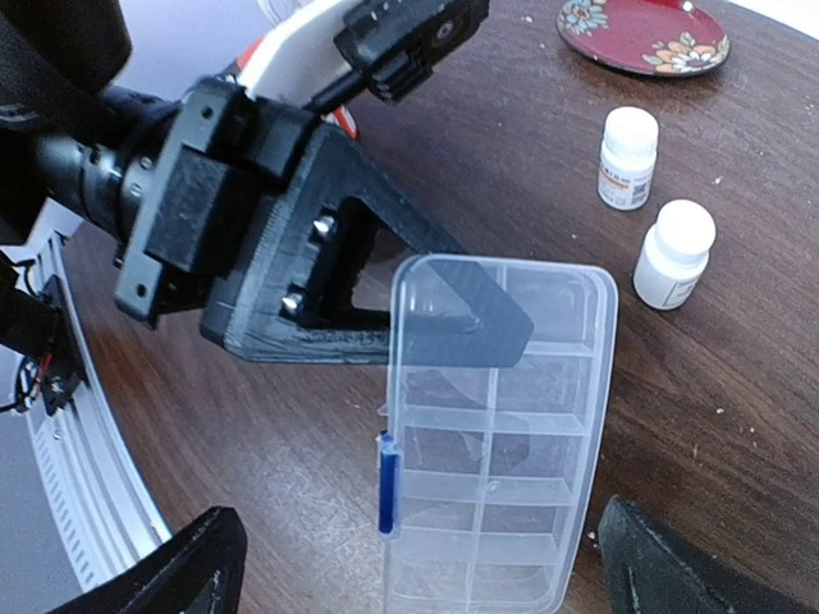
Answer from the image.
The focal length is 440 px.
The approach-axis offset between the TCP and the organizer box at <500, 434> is 2.5 centimeters.
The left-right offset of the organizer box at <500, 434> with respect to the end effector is 2.1 centimeters right.
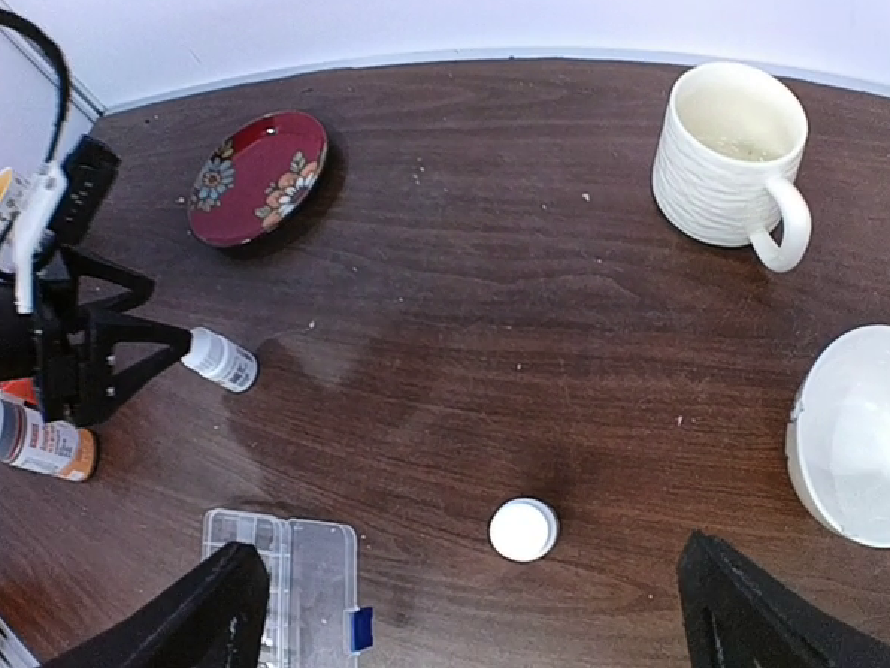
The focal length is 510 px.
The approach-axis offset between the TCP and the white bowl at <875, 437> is 11.6 centimeters.
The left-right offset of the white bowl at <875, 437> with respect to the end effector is 24.7 centimeters right.
